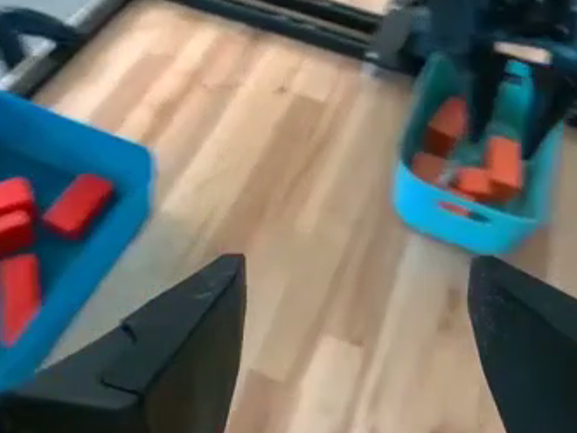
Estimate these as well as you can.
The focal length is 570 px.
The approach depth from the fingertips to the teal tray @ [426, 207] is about 360 millimetres.
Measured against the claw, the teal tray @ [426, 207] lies right.
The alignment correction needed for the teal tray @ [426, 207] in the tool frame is 85 millimetres right and 130 millimetres down.
